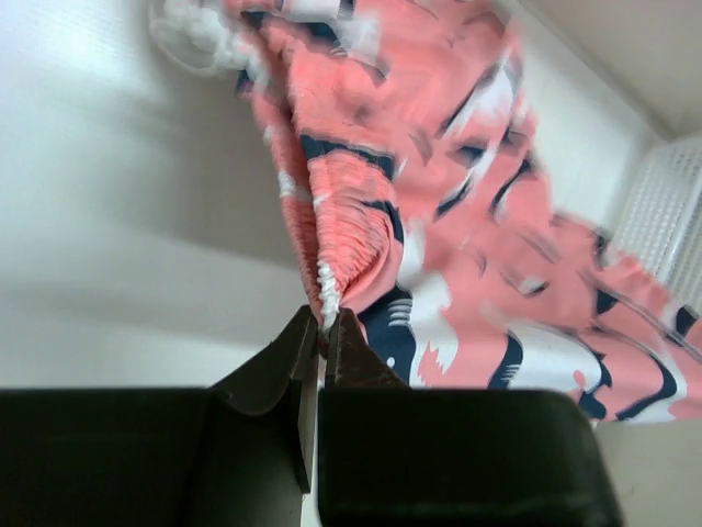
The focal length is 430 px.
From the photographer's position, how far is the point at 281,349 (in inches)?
3.99

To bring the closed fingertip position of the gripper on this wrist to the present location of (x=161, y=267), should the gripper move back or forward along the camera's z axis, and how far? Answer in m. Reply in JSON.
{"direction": "forward", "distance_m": 0.217}

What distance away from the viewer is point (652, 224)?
652mm

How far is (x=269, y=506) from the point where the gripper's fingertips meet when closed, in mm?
89

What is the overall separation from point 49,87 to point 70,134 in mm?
33

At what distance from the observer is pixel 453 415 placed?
0.033 m

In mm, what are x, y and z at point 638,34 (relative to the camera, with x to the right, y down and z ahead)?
(328, -258, 475)

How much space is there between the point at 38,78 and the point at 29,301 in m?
0.163

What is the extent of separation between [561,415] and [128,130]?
0.370 meters

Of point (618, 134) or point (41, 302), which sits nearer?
point (41, 302)

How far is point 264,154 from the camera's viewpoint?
387mm

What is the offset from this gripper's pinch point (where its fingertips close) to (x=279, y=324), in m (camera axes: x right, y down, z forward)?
(-0.060, 0.042, 0.283)

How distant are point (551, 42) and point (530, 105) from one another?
8.0cm

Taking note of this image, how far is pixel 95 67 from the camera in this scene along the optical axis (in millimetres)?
312

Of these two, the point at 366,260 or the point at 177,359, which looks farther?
the point at 177,359

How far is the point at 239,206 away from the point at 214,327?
11.5 cm

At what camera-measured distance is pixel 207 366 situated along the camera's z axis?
0.407m

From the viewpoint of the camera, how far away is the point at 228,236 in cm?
38.8

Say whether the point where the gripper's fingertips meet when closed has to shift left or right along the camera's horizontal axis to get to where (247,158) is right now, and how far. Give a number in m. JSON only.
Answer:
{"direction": "left", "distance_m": 0.081}

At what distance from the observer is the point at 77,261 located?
335mm

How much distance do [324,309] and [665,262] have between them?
2.876ft

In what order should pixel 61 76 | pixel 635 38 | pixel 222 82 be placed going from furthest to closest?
pixel 635 38 > pixel 222 82 > pixel 61 76

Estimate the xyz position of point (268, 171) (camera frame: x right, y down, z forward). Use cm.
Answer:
(-7.0, -8.6, 39.2)

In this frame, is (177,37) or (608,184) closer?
(177,37)

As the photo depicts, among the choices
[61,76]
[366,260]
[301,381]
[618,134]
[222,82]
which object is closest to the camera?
[301,381]

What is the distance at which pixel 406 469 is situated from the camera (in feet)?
0.099

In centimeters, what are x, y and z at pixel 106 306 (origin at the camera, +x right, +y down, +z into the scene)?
(-19.7, 3.4, 35.2)
